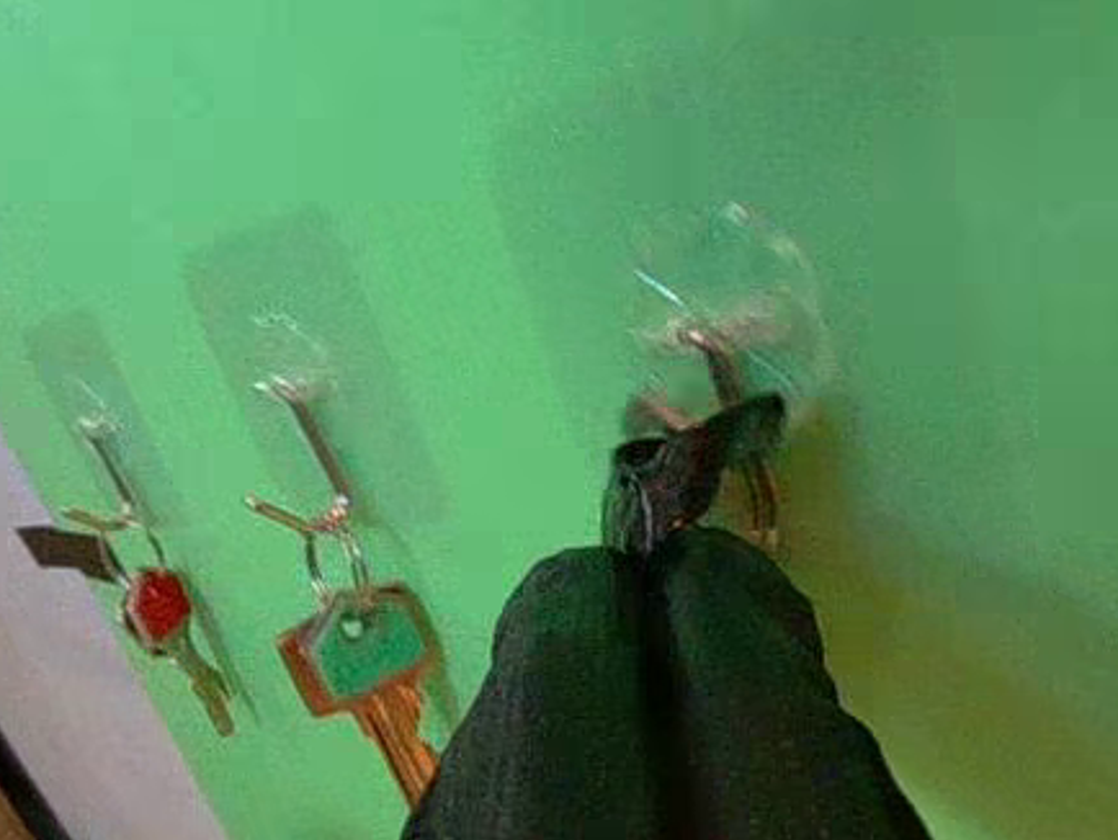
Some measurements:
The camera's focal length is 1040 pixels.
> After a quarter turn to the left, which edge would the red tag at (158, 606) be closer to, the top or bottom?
Bottom.
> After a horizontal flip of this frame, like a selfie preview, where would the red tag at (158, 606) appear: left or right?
Right.
